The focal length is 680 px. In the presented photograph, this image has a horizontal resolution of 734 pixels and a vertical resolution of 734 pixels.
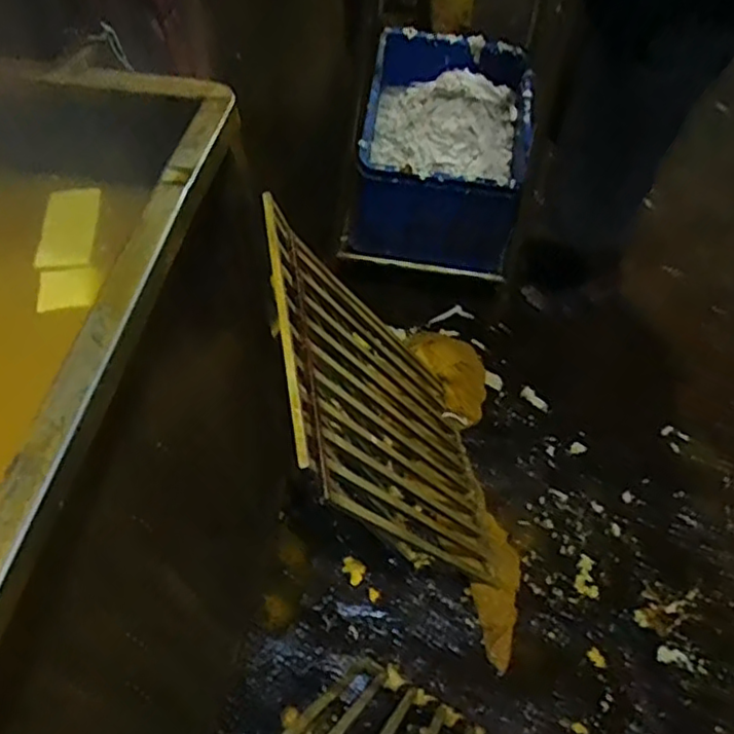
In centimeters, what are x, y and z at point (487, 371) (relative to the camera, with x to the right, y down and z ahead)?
(28.0, 1.1, 158.1)

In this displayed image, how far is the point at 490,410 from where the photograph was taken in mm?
1522

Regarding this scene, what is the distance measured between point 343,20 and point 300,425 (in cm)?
87.7

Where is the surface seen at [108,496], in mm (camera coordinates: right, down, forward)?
(-222, 111, 586)

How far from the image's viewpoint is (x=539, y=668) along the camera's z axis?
125.7cm

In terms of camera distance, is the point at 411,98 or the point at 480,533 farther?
the point at 411,98

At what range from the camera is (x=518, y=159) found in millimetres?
1534

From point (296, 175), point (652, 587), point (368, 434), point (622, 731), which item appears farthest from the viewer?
point (296, 175)

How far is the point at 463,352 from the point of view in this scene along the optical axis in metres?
1.551

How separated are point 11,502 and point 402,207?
1.172 meters

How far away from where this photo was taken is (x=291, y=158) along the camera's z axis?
5.002ft

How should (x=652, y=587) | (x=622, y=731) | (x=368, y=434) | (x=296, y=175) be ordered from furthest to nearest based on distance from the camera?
(x=296, y=175)
(x=652, y=587)
(x=622, y=731)
(x=368, y=434)

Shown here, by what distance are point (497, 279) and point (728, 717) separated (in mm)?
975

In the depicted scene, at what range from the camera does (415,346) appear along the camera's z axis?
1471mm

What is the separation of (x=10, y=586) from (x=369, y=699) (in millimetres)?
942

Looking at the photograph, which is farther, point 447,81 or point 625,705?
point 447,81

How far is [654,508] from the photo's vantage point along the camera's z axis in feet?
4.626

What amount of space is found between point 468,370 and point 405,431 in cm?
37.4

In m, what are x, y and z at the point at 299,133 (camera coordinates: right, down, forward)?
(-0.146, -0.508, 1.480)

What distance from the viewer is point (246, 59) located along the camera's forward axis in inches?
55.87

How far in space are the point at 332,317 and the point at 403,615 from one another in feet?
1.962

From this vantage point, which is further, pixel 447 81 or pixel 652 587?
pixel 447 81

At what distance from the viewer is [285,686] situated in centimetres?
122.3
